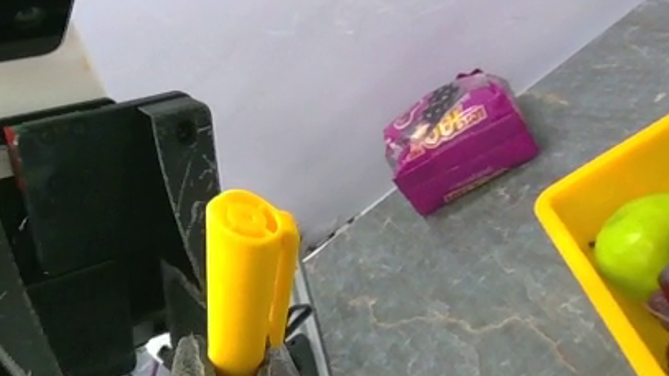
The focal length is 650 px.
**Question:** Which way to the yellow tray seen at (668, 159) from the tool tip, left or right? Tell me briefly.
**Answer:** Right, I think.

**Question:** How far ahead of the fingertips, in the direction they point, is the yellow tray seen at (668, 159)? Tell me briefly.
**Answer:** Something like 26.6 centimetres.

